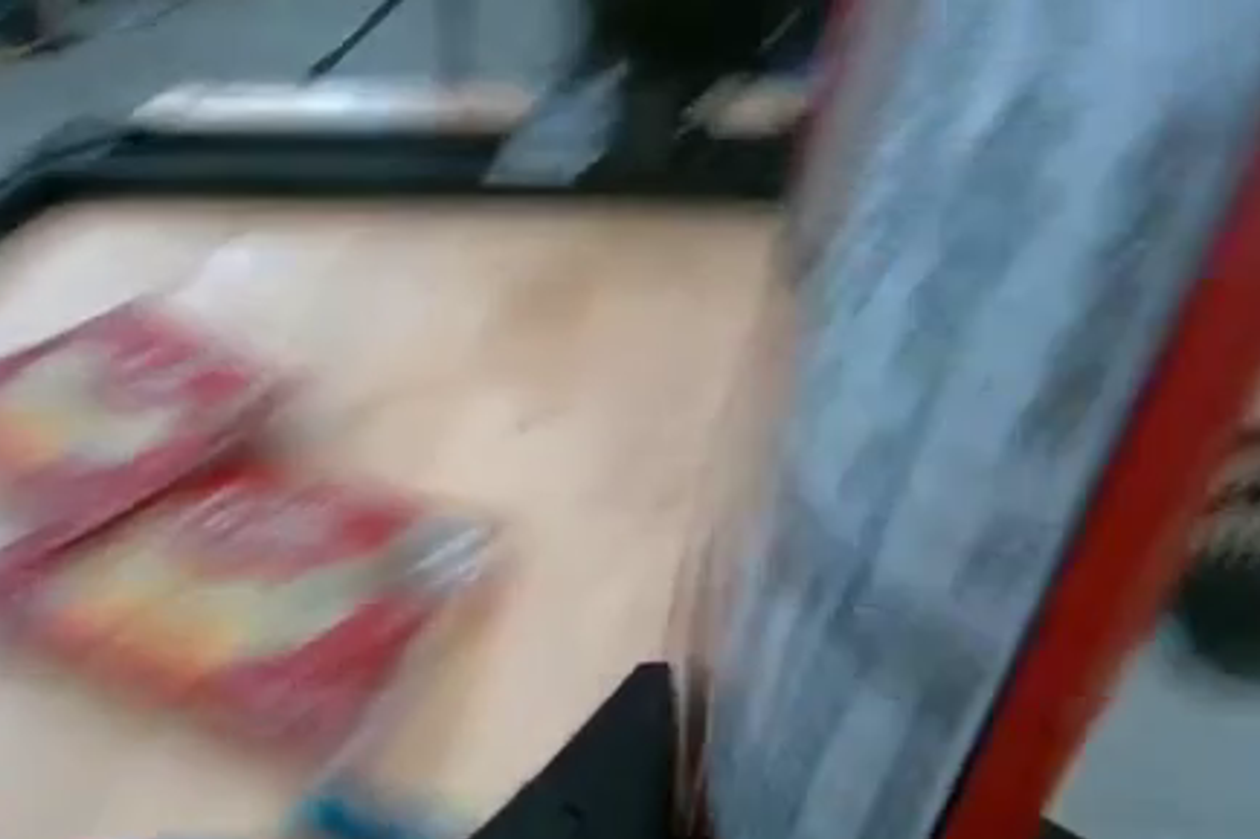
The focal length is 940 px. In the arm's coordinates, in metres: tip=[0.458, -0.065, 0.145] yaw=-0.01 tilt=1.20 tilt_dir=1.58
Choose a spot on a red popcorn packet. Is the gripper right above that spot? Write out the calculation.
Red popcorn packet: at (103, 410)
Where the gripper would land: below the image
Gap right in the image ≈ -0.222 m
Gap up in the image ≈ 0.238 m
Image right, in the arm's axes = (cos(yaw), sin(yaw)) = (cos(-0.01), sin(-0.01)) = (1.000, -0.010)
Image up, in the arm's axes = (-sin(yaw), cos(yaw)) = (0.010, 1.000)
Move = gap right × image right + gap up × image up = -0.222 × (1.000, -0.010) + 0.238 × (0.010, 1.000) = (-0.220, 0.240) m
Target = tip + move = (0.458, -0.065) + (-0.220, 0.240) = (0.238, 0.175) m
Distance to move = √((-0.220)² + 0.240²) = 0.326 m
Lined up (within 0.02 m)? 0.326 ≥ 0.02, so no
